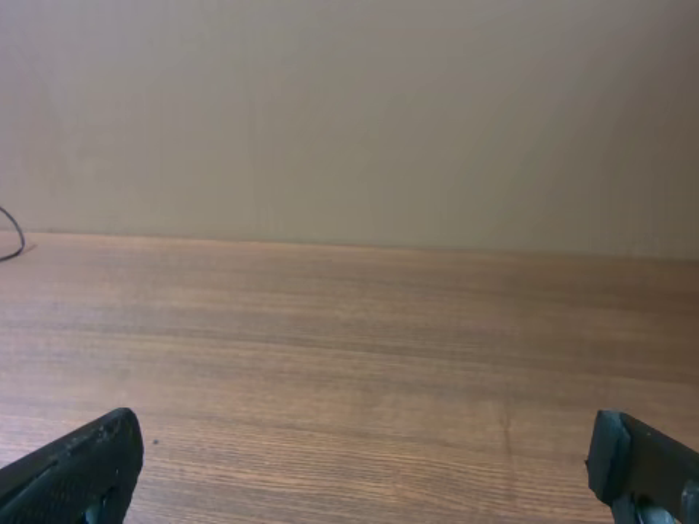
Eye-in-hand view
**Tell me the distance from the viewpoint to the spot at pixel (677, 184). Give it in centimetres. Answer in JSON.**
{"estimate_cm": 54.7}

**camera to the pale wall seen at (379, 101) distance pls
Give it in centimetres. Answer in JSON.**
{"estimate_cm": 55.9}

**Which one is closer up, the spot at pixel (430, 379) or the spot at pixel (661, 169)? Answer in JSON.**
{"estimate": "spot at pixel (430, 379)"}

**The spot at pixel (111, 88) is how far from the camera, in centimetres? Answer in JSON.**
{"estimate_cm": 60.1}

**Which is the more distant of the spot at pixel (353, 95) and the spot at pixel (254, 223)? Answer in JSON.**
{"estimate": "spot at pixel (254, 223)"}

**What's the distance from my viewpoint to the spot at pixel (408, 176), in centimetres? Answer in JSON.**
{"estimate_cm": 59.4}

